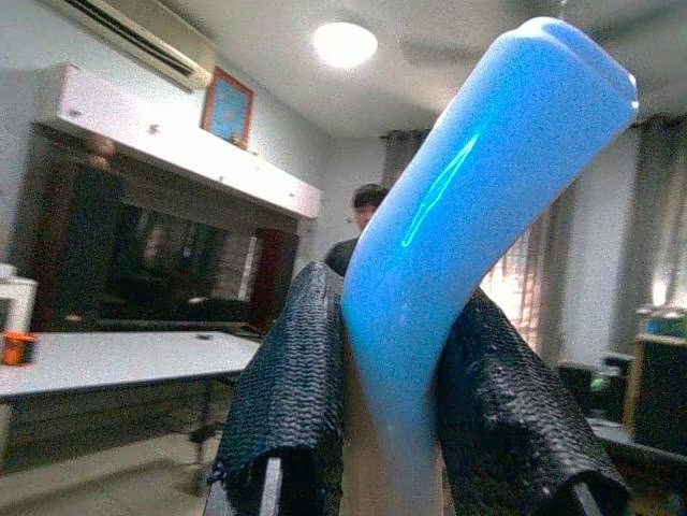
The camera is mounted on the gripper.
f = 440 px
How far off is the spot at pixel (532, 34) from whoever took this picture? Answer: Roughly 6.8 cm.
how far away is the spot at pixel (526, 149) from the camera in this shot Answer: Roughly 6.7 cm.
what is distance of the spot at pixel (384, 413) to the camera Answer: Roughly 7.6 cm.
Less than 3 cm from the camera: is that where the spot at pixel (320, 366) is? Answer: Nope.
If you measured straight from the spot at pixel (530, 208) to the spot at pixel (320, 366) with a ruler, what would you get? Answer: Roughly 4.2 cm.
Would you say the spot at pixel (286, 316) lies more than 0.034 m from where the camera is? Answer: Yep.
